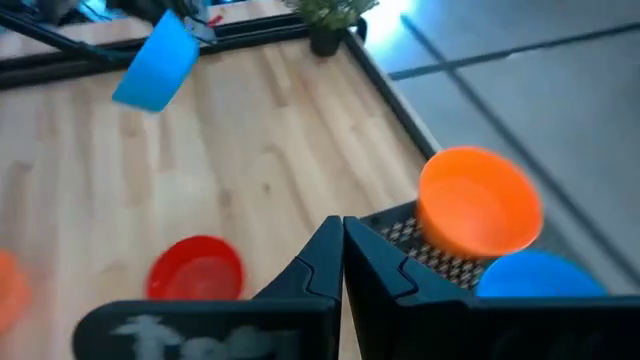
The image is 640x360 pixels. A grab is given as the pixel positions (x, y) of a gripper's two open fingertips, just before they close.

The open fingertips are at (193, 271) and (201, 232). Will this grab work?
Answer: Yes

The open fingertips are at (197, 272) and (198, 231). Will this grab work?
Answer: Yes

